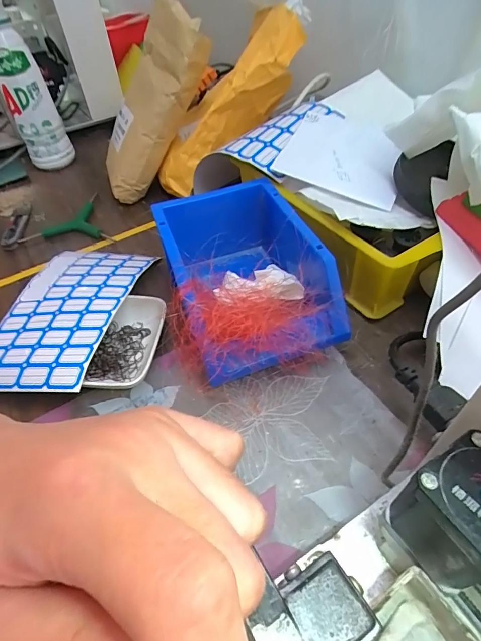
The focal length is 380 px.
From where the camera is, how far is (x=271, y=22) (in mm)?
423

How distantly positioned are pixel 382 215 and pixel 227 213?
0.15m

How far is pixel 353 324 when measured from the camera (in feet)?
1.14

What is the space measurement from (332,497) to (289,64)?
1.468 feet

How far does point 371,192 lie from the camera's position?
1.152 ft

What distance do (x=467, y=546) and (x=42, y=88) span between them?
670 mm

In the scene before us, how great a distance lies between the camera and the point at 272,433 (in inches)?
11.20

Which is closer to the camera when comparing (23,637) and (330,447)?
(23,637)

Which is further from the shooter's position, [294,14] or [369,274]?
[294,14]

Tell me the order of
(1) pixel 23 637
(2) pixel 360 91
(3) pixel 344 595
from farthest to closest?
(2) pixel 360 91, (3) pixel 344 595, (1) pixel 23 637

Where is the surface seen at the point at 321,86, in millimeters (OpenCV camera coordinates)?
(103, -296, 474)

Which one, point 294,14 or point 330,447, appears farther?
point 294,14

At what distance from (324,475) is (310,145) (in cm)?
30.7

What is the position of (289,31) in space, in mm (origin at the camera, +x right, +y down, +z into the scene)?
(54, -315, 410)

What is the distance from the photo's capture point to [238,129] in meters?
0.48

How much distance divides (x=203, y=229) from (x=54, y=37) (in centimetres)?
56.0

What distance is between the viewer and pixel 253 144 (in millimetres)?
397

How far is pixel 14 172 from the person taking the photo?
1.946ft

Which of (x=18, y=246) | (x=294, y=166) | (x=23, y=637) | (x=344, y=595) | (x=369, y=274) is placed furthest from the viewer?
(x=18, y=246)

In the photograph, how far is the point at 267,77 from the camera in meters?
0.43

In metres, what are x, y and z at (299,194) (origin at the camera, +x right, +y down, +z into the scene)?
(0.057, -0.122, 0.364)

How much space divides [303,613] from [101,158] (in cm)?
65.9

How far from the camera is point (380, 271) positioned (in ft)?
1.03
